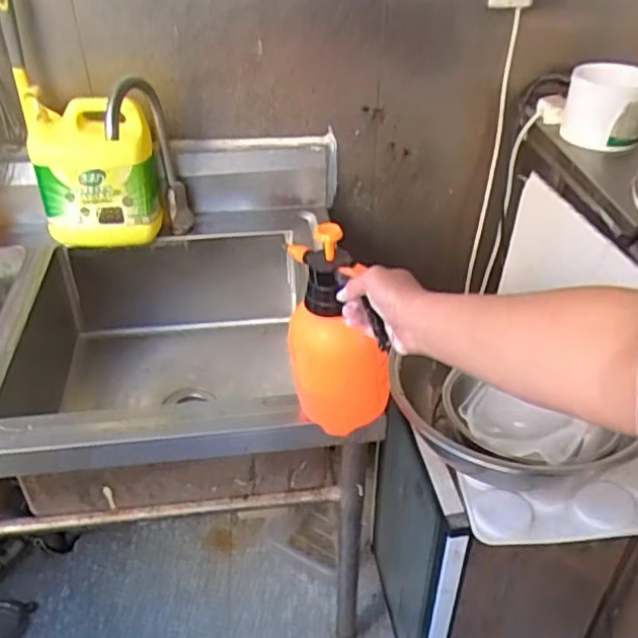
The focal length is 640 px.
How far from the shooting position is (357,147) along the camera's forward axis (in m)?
1.459

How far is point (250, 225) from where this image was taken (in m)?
1.405

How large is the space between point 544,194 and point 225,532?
1.155 m

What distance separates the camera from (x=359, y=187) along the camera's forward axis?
5.015 feet

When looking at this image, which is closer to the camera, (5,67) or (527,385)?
(527,385)

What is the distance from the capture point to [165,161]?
1.311 metres

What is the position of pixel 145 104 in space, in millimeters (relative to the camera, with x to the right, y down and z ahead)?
(-324, -400, 1199)

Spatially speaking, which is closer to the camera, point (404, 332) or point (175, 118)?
point (404, 332)

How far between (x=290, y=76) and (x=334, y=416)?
80.4cm

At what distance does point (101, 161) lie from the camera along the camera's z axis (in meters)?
1.230

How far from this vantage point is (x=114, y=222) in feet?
4.198

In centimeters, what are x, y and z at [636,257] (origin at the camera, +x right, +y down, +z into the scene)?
(50.7, -9.8, 102.5)

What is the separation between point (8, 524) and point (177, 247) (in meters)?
0.628

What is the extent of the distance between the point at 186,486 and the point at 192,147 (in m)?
0.713

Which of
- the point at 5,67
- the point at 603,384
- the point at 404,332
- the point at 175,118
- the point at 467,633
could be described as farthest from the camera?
the point at 175,118

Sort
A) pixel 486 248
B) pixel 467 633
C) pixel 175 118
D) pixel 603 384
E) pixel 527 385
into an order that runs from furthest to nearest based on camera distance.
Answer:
1. pixel 486 248
2. pixel 175 118
3. pixel 467 633
4. pixel 527 385
5. pixel 603 384

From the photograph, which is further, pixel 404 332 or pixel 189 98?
pixel 189 98

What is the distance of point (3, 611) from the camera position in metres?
1.528

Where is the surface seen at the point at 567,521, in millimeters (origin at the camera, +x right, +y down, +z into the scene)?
(344, 280, 889)

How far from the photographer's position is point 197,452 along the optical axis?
36.47 inches

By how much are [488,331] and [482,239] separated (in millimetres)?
1115

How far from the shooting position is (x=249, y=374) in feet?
4.772

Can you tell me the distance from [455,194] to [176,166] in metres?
0.661
